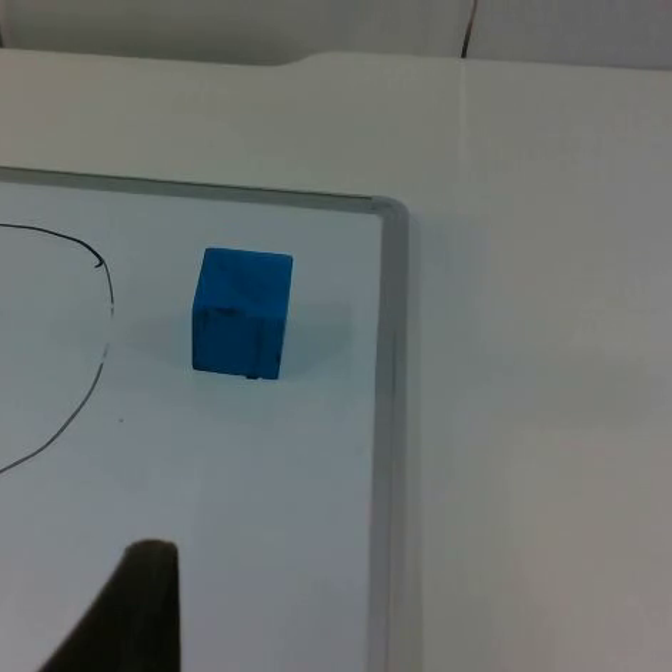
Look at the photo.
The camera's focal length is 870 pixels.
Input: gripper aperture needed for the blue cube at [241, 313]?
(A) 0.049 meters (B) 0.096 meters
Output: A
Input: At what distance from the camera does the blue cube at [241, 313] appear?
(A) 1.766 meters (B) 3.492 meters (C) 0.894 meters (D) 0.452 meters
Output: D
